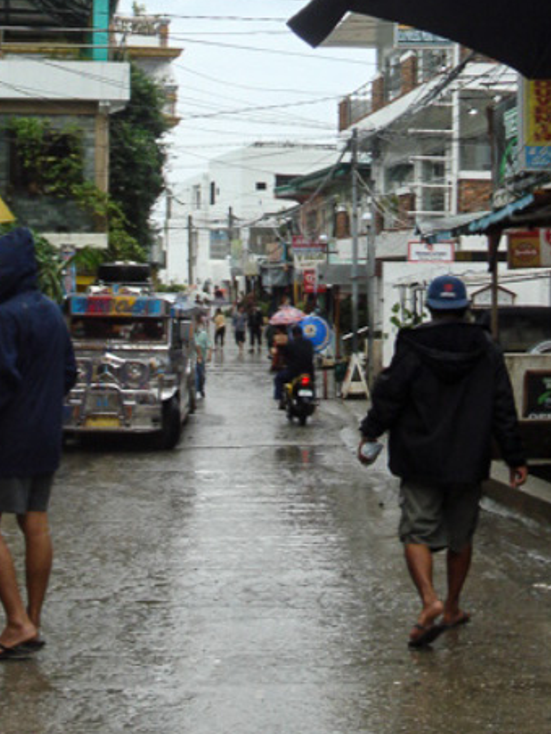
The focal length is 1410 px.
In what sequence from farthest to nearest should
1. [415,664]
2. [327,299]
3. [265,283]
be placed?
1. [265,283]
2. [327,299]
3. [415,664]

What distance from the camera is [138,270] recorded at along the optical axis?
2945cm

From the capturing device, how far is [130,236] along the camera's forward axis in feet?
137

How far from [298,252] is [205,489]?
86.3 feet

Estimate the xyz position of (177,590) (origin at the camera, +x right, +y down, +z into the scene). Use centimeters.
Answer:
(-62, 143, 907)

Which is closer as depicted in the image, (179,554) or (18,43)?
(179,554)

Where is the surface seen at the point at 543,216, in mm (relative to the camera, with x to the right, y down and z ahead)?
(2185, -1225, 11475)

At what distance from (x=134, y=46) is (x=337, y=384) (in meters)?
23.2

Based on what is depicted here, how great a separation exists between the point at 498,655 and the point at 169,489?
7698 mm

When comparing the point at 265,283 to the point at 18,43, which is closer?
the point at 18,43

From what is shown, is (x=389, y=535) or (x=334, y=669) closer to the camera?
(x=334, y=669)

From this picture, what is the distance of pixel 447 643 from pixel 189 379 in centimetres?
1622

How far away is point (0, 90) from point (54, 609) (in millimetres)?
28028

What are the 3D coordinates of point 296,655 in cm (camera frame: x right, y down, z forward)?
(11, 148, 730)

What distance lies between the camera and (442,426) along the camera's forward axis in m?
7.29

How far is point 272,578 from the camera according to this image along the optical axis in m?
9.44

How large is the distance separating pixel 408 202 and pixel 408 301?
10853mm

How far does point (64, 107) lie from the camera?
35.2 metres

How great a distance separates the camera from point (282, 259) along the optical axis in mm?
63579

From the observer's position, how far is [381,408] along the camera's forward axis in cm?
737

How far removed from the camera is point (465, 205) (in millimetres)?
35620

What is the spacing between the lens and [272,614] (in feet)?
27.2

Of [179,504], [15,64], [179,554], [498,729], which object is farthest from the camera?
[15,64]
